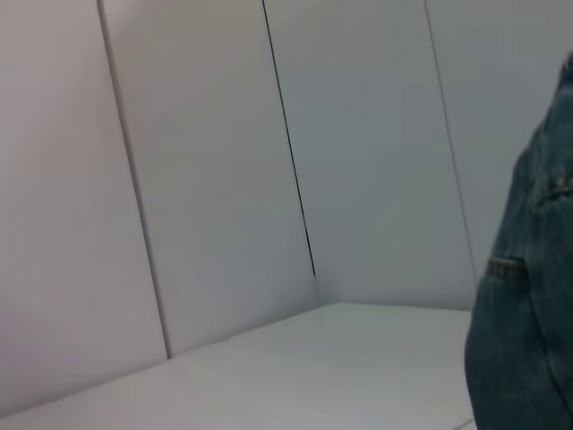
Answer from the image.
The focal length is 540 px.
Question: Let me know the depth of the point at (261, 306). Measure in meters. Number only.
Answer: 1.131

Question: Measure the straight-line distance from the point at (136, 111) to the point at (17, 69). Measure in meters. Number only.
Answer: 0.207

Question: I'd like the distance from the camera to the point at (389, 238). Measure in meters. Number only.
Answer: 1.064

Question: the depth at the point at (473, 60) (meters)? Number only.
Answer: 0.877

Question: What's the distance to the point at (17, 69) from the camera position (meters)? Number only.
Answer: 0.901

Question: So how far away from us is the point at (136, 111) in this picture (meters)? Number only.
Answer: 1.022

